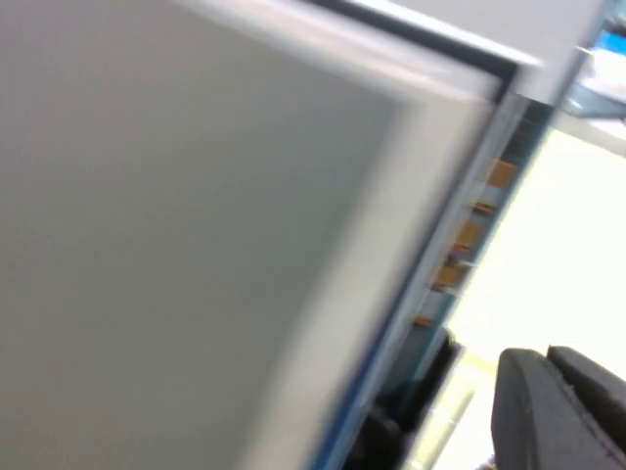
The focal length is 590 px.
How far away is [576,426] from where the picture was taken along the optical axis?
0.280 feet

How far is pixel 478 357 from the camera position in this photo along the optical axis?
504 millimetres

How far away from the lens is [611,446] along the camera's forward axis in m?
0.08

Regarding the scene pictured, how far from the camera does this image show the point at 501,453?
11.0 cm

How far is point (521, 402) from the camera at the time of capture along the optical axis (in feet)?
0.32

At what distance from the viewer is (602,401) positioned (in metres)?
0.09

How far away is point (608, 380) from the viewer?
0.10 meters

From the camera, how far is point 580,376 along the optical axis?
10.0 centimetres
